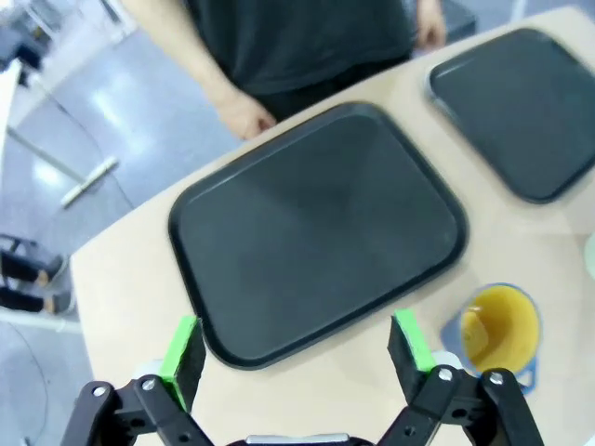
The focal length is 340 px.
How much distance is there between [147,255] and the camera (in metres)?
0.453

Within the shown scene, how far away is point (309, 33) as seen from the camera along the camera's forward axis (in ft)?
1.454

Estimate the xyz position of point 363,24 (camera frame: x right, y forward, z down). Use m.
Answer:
(0.103, 0.452, -0.319)

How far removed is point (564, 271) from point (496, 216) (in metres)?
0.118

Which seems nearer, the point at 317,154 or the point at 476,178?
the point at 476,178

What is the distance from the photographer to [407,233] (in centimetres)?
38.0

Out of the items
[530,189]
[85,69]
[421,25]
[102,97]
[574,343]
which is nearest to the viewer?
[574,343]

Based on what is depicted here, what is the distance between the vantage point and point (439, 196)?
1.266 feet

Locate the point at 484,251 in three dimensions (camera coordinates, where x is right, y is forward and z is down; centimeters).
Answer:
(22.2, 35.5, 2.7)

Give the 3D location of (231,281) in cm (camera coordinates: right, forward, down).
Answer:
(-8.0, 40.8, 6.5)

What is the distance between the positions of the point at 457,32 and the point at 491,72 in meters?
0.906

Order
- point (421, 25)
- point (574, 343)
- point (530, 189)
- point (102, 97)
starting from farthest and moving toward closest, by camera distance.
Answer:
point (102, 97) → point (421, 25) → point (530, 189) → point (574, 343)

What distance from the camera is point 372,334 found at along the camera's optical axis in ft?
1.164

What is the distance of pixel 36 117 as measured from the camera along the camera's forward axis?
2328 millimetres

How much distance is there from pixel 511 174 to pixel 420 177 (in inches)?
5.02

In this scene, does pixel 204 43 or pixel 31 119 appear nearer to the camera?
pixel 204 43

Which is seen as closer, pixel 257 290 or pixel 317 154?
pixel 257 290

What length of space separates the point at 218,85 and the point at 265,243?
0.953 ft

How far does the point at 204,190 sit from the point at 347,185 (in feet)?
0.650

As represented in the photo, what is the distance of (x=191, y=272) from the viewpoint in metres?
0.421

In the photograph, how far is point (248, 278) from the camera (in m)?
0.404

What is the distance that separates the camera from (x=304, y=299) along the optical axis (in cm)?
38.1

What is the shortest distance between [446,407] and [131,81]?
8.388 ft
